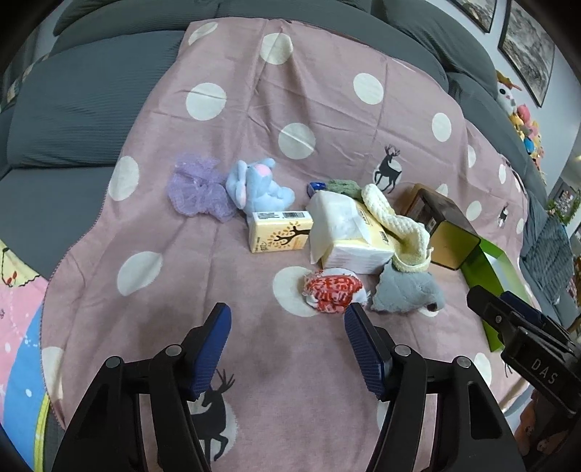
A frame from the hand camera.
1. Tell me how far into the scene the small yellow carton near 280,236 sits, measured from the camera. A rough figure will do.
Around 28 cm.
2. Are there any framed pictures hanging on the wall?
Yes, there are
3. need distance the blue plush toy near 256,187 to the small yellow carton near 280,236
A rough figure will do.
Around 7 cm.
4. How far from the camera would you say the surface at 157,186 is? A rough figure will do.
Around 30 cm.
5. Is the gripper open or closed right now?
Open
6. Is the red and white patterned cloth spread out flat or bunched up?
Bunched up
